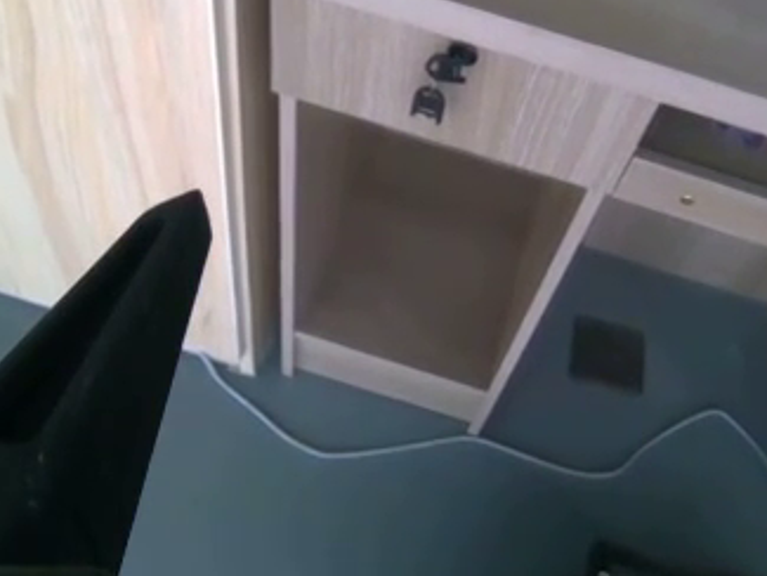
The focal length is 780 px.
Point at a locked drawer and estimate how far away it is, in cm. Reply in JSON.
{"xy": [532, 116], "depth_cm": 58.8}
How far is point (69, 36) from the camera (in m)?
0.621
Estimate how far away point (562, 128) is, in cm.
59.0
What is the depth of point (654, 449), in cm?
112.3
